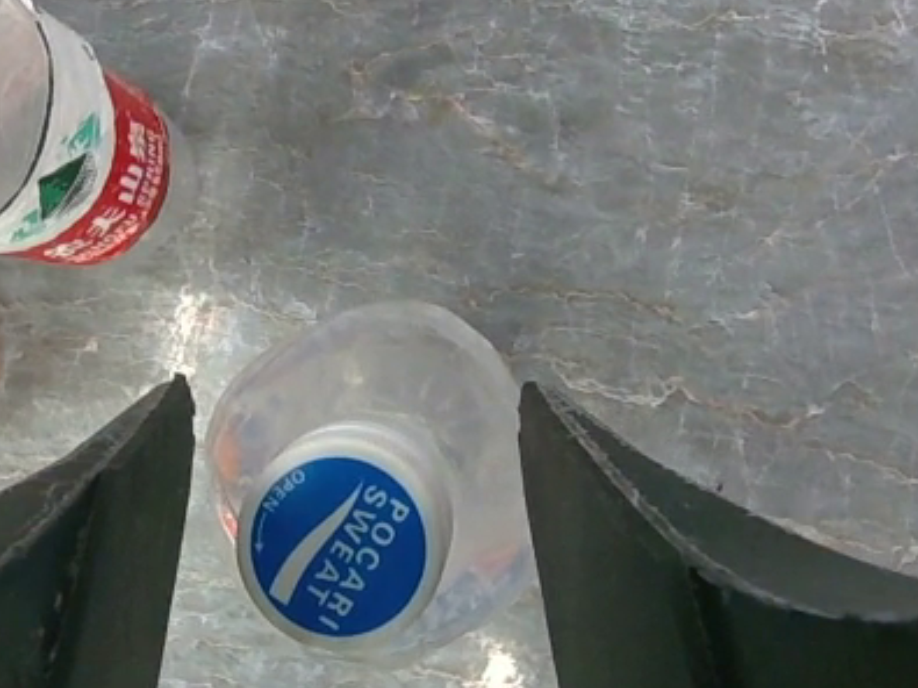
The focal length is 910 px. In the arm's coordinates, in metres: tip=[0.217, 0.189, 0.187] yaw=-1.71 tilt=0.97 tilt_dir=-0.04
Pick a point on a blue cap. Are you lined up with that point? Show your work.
Blue cap: at (342, 535)
Where the gripper would land if lowered straight down: (355, 402)
Gap right in the image ≈ 0.001 m
Gap up in the image ≈ -0.017 m
Image right, in the arm's axes = (cos(yaw), sin(yaw)) = (cos(-1.71), sin(-1.71)) = (-0.139, -0.990)
Image up, in the arm's axes = (-sin(yaw), cos(yaw)) = (0.990, -0.139)
Move = gap right × image right + gap up × image up = 0.001 × (-0.139, -0.990) + (-0.017) × (0.990, -0.139) = (-0.017, 0.001) m
New position = tip + move = (0.217, 0.189) + (-0.017, 0.001) = (0.200, 0.190) m
Length of the move = √((-0.017)² + 0.001²) = 0.017 m
Lined up (within 0.02 m)? 0.017 < 0.02, so yes
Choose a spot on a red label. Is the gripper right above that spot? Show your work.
Red label: at (131, 198)
Where the gripper would land if lowered straight down: (355, 402)
Gap right in the image ≈ -0.083 m
Gap up in the image ≈ 0.056 m
Image right, in the arm's axes = (cos(yaw), sin(yaw)) = (cos(-1.71), sin(-1.71)) = (-0.139, -0.990)
Image up, in the arm's axes = (-sin(yaw), cos(yaw)) = (0.990, -0.139)
Move = gap right × image right + gap up × image up = -0.083 × (-0.139, -0.990) + 0.056 × (0.990, -0.139) = (0.067, 0.074) m
New position = tip + move = (0.217, 0.189) + (0.067, 0.074) = (0.284, 0.263) m
Length of the move = √(0.067² + 0.074²) = 0.100 m
Lined up (within 0.02 m)? 0.100 ≥ 0.02, so no
